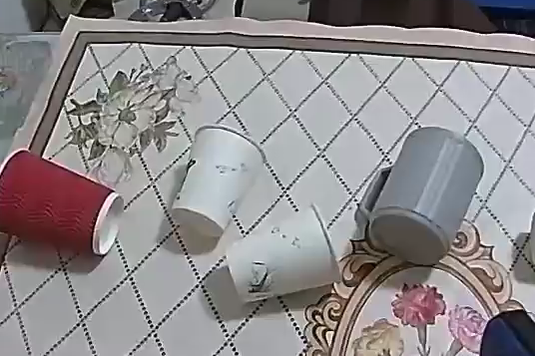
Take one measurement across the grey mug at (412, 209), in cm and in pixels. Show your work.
Physical size ≈ 12.2 cm
Edge pixels: (390, 251), (453, 133)
Size in pixels = √((453 - 390)² + (251 - 133)²) = 134 px
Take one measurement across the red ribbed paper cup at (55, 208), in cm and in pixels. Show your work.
Physical size ≈ 7.3 cm
Edge pixels: (42, 243), (71, 170)
Size in pixels = √((71 - 42)² + (243 - 170)²) = 79 px
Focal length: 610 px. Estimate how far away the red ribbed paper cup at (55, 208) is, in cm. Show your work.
Depth = focal length × physical size / size in pixels = 610 × 7.3 / 79 = 56.4 cm
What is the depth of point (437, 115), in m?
0.66
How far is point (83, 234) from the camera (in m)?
0.54
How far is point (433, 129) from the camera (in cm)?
54.8
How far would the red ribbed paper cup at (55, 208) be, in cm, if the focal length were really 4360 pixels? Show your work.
Depth = focal length × physical size / size in pixels = 4360 × 7.3 / 79 = 402.9 cm
